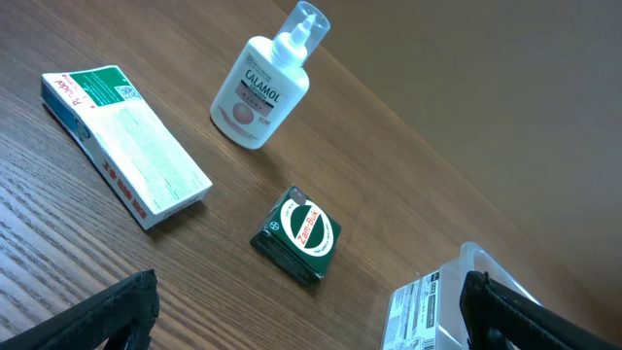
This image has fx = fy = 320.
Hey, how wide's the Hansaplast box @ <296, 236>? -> 64 mm.
